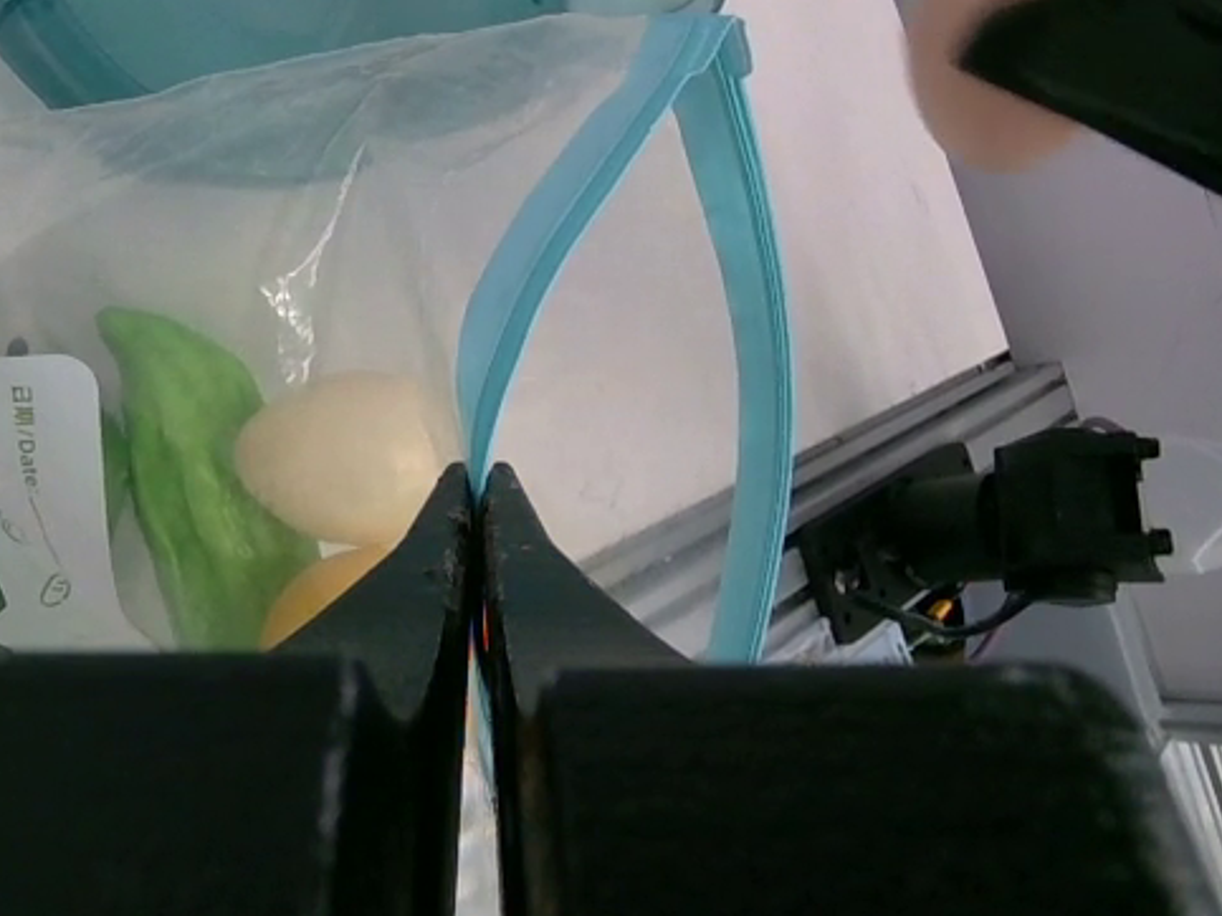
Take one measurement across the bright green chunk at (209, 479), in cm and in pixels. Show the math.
Actual size ≈ 10.5 cm
Opposite edges: (155, 314), (260, 634)
Size in pixels = √((260 - 155)² + (634 - 314)²) = 337 px
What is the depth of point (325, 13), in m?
0.432
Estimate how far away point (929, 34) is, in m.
0.198
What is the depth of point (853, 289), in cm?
64.8
